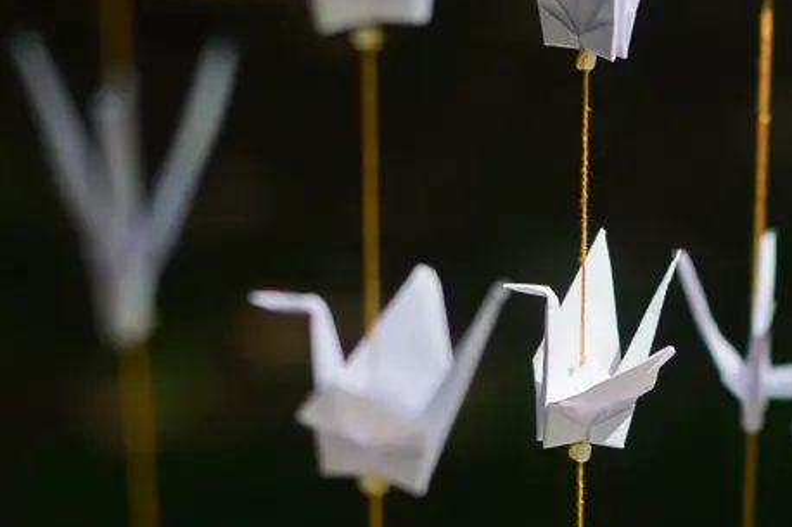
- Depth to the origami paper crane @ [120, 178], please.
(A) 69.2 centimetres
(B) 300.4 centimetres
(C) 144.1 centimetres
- (A)
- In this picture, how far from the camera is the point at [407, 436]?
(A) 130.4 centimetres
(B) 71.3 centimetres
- (B)
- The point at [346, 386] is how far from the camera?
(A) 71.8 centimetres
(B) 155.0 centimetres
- (A)
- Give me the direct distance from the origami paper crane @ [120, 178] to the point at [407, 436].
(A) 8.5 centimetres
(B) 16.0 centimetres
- (A)
